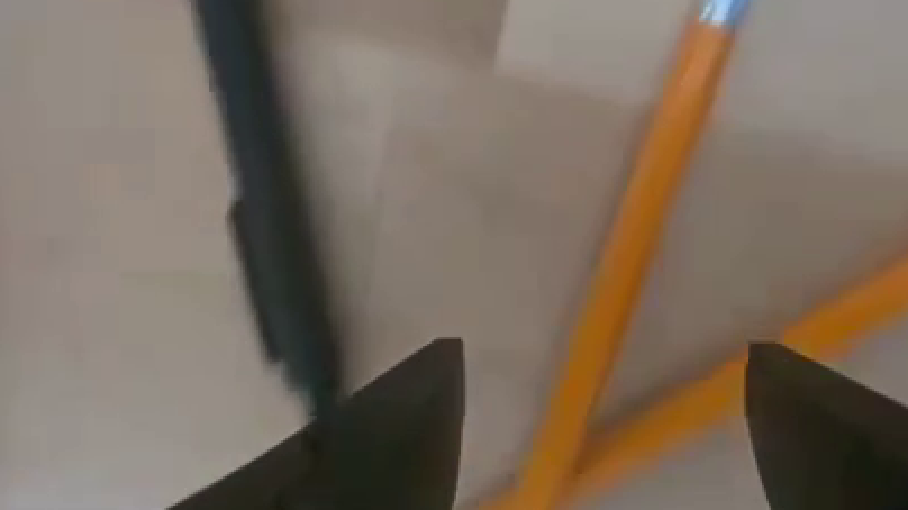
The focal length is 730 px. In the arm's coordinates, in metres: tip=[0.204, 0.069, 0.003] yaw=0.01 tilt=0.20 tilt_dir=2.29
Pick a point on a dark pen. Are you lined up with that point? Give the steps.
Dark pen: at (248, 135)
Going straight down, the gripper lands at: (623, 344)
Error right in the picture ≈ -0.065 m
Error up in the picture ≈ 0.034 m
Picture right, in the arm's axes = (cos(yaw), sin(yaw)) = (cos(0.01), sin(0.01)) = (1.000, 0.010)
Picture up, in the arm's axes = (-sin(yaw), cos(yaw)) = (-0.010, 1.000)
Move = error right × picture right + error up × picture up = -0.065 × (1.000, 0.010) + 0.034 × (-0.010, 1.000) = (-0.065, 0.033) m
Target = tip + move = (0.204, 0.069) + (-0.065, 0.033) = (0.139, 0.102) m
Distance to move = √((-0.065)² + 0.033²) = 0.073 m
Lined up (within 0.02 m)? 0.073 ≥ 0.02, so no
